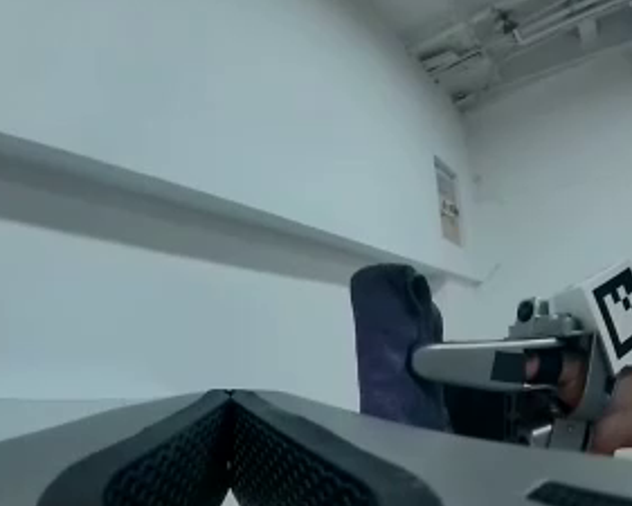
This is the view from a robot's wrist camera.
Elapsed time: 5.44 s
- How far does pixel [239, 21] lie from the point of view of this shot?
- ~41.7 in
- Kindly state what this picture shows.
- The picture shows a white-walled room viewed from a gripper's camera, with a dark blue, fabric-like object at another gripper device on the right.
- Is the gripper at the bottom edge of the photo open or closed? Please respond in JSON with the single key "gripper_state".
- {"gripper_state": "closed"}
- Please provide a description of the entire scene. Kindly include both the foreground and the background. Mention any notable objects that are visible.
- In the foreground, the dark, textured fingers of a gripper appear along the bottom edge. To the right, a second gripper device, with a hand and a black-and-white square marker beside it, is at a dark blue, upright object that resembles folded or rolled fabric. The background consists of plain white walls with a ledge, a small framed panel or opening, and a ceiling with exposed pipes or fixtures.
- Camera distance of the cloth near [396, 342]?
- ~9.6 in
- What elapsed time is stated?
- The stated elapsed time is 5.44 s.
